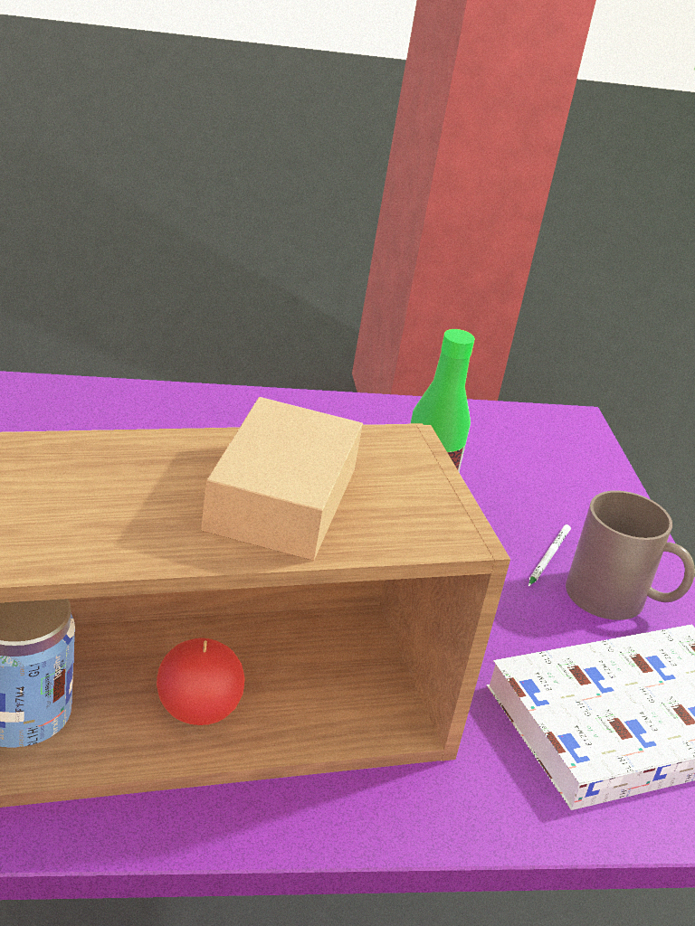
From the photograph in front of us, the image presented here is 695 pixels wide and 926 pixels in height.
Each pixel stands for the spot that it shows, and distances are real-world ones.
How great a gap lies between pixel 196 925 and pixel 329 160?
3.048 meters

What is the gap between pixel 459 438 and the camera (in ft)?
4.228

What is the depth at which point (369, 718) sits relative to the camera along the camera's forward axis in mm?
1104

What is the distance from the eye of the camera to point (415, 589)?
1139 mm

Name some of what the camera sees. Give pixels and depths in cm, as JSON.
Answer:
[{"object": "book", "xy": [606, 713], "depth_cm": 112.7}, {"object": "mug", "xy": [621, 560], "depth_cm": 125.2}]

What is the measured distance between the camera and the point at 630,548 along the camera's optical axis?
1.243 m

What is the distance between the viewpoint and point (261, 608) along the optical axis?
119.7 cm

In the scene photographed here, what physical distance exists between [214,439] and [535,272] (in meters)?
2.839

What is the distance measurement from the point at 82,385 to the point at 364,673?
0.566m

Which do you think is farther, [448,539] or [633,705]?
[633,705]

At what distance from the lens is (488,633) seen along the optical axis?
1.019m

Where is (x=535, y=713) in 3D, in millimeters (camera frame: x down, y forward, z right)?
(218, 1113, 163)

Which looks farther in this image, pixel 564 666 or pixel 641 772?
pixel 564 666

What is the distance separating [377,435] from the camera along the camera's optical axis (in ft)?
3.617

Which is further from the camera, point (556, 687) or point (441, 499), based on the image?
point (556, 687)

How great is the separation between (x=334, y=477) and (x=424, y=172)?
163.1 centimetres

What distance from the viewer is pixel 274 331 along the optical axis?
10.536ft

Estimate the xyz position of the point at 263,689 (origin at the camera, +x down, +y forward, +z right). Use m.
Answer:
(0.197, 1.114, -0.073)
